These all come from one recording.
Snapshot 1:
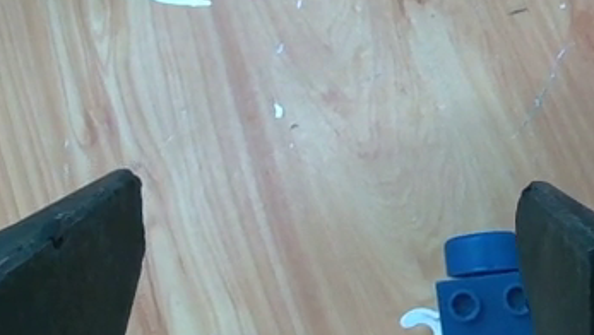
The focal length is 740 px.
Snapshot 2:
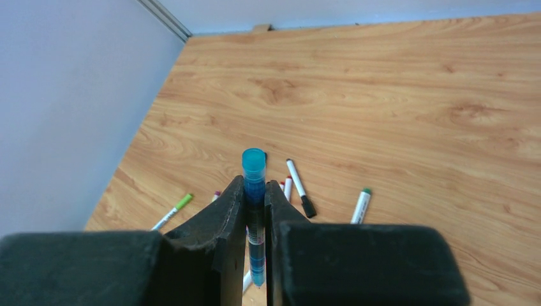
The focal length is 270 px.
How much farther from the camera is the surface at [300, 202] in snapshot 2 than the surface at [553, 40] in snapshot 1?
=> 0.14m
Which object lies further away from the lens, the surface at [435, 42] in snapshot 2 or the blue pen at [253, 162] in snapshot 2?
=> the surface at [435, 42] in snapshot 2
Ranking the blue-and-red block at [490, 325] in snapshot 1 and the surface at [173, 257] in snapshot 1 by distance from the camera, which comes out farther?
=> the surface at [173, 257] in snapshot 1
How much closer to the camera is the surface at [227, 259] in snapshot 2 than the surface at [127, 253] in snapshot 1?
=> 0.07m
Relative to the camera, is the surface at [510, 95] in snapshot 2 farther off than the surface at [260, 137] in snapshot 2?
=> no
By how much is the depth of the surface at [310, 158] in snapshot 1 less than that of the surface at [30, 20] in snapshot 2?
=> 0.31m
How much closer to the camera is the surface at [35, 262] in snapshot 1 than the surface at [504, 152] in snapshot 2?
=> 0.20m
